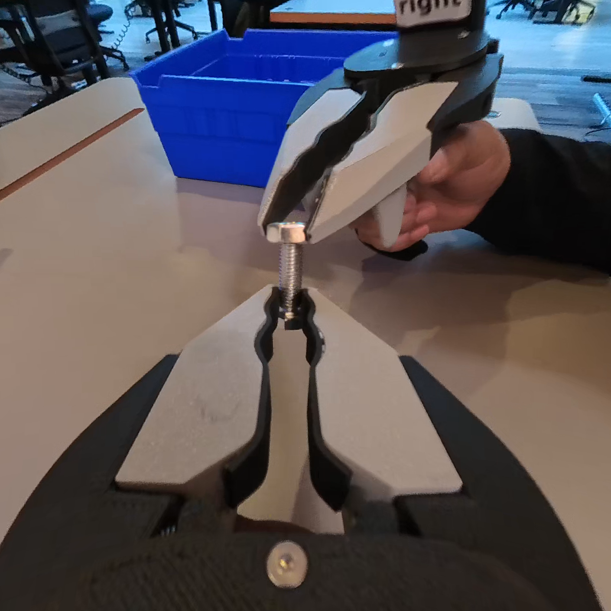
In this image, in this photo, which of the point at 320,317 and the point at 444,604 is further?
the point at 320,317

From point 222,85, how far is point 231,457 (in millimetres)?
330

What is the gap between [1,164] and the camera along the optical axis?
432 mm

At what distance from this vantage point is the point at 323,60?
454 millimetres

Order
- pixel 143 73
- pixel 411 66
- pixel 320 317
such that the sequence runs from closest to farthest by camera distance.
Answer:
pixel 320 317
pixel 411 66
pixel 143 73

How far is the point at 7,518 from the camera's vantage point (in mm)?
159

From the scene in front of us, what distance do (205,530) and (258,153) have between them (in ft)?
1.157

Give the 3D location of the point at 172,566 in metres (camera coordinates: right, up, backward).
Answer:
(-0.019, -0.037, -0.047)

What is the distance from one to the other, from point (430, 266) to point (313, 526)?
0.214 metres

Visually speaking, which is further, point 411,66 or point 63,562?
point 411,66

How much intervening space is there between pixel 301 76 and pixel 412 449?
0.516 m

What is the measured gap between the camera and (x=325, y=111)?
0.175 m

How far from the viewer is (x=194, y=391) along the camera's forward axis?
0.266 ft

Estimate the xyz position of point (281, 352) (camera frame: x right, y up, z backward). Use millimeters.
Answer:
(-17, -32, -231)

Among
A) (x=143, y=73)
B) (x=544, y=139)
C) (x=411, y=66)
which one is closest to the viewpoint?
(x=411, y=66)

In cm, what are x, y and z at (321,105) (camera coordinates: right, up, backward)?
(0.7, 9.9, -18.1)

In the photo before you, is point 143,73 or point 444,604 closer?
point 444,604

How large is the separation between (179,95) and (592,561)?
42.3 cm

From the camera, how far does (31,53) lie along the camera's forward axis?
2170mm

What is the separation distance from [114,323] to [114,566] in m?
0.231

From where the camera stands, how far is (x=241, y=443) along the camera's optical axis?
69mm

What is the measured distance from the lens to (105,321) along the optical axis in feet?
0.816

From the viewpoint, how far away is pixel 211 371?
88 millimetres
